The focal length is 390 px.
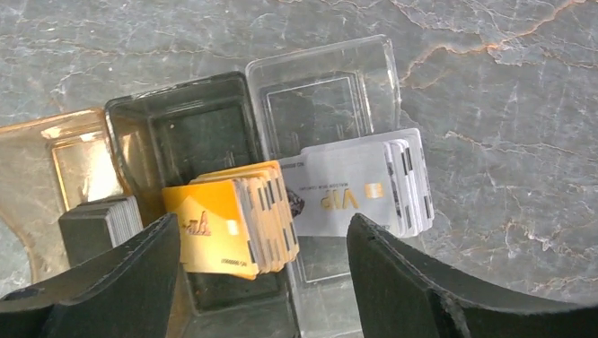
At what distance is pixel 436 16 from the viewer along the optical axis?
281 millimetres

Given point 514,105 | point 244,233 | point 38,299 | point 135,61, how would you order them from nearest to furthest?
point 38,299 < point 244,233 < point 135,61 < point 514,105

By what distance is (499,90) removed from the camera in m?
0.29

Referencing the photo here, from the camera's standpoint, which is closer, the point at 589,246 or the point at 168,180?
the point at 168,180

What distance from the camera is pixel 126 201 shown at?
0.709 feet

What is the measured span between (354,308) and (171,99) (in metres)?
0.20

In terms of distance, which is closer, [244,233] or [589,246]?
[244,233]

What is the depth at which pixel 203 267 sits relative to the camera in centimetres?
24.6

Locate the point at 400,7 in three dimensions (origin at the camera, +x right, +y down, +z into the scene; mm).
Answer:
(70, -113, 279)

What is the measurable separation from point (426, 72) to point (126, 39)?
0.21 metres

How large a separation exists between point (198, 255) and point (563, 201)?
26.3 cm

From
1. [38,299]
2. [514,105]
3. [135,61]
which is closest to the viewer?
[38,299]

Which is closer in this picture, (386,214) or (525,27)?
(386,214)

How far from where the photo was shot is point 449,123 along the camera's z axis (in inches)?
11.28

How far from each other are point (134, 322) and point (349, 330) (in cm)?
22.9

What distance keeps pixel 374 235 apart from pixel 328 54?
0.617 ft

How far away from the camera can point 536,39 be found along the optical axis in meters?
0.29

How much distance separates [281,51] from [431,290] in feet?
0.74

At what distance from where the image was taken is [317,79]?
278mm

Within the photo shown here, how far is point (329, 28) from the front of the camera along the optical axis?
276 mm

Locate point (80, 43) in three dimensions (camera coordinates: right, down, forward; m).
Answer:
(-0.156, -0.090, 0.264)

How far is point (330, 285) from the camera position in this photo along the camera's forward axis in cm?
28.8

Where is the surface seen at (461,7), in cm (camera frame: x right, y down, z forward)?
(11.2, -11.3, 28.2)
